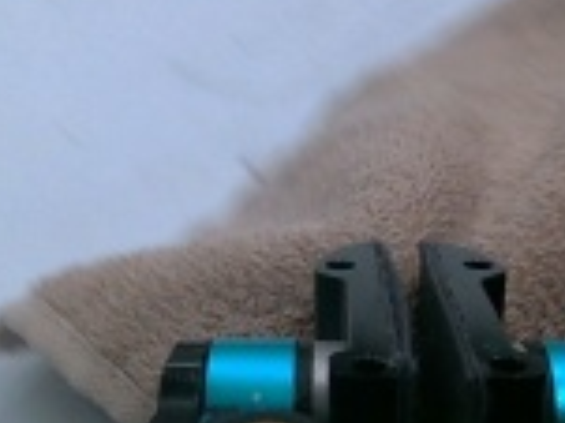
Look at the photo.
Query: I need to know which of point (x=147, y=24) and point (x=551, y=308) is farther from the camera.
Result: point (x=147, y=24)
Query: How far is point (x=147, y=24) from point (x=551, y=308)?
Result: 7.4 inches
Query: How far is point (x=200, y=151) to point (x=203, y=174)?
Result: 0.4 inches
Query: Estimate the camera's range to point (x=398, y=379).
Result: 3.1 inches
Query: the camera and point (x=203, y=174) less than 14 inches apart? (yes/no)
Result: yes
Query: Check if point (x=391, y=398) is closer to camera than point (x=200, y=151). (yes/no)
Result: yes
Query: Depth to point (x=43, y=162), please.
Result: 9.3 inches
